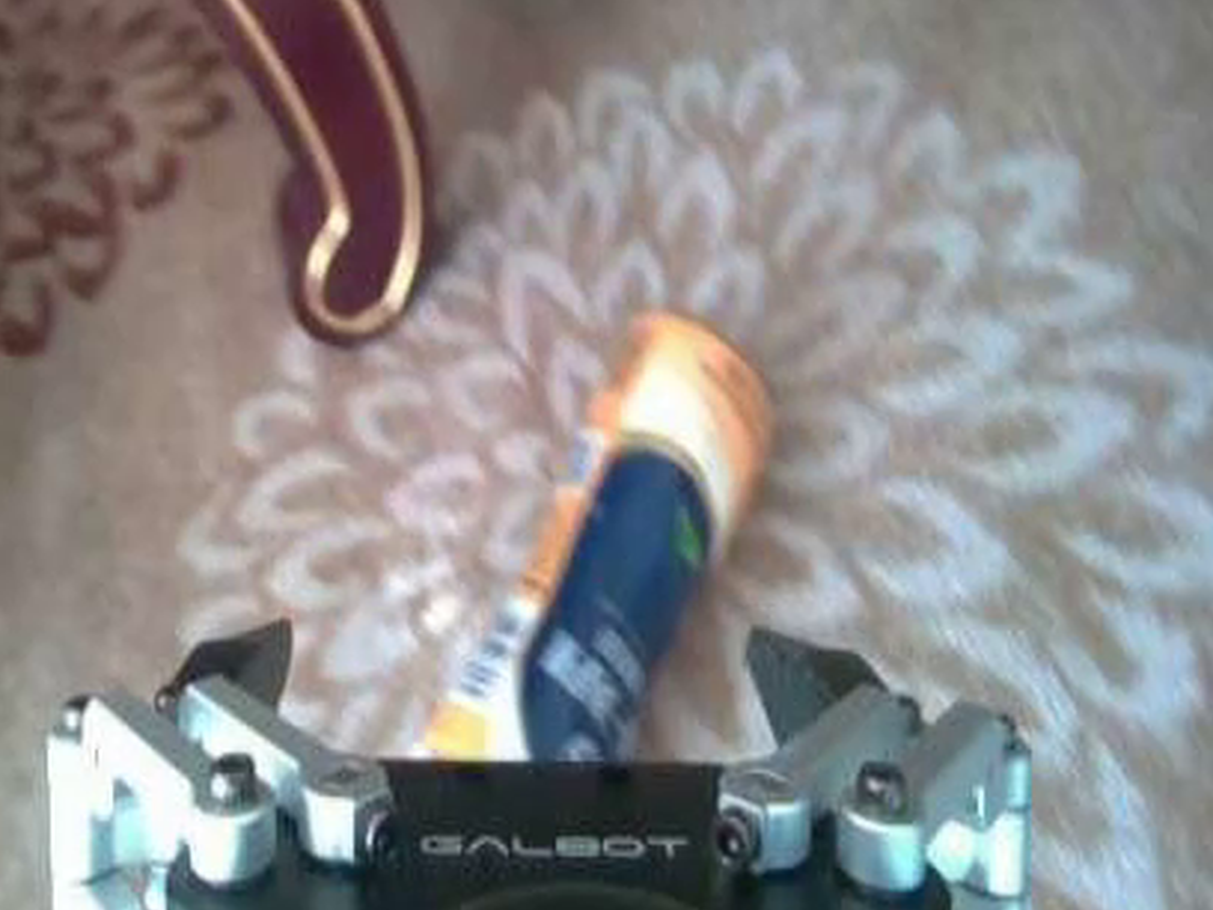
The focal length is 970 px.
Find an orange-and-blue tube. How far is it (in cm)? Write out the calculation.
Location: (625, 530)
Edge pixels: (540, 529), (688, 605)
Span in the image = √((688 - 540)² + (605 - 529)²) = 166 px
Real span ≈ 5.5 cm
Distance = focal length · real span / span in the image = 970 · 5.5 / 166 = 32.1 cm
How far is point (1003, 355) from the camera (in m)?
0.380
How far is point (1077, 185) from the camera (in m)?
0.411
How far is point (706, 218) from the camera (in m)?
0.476
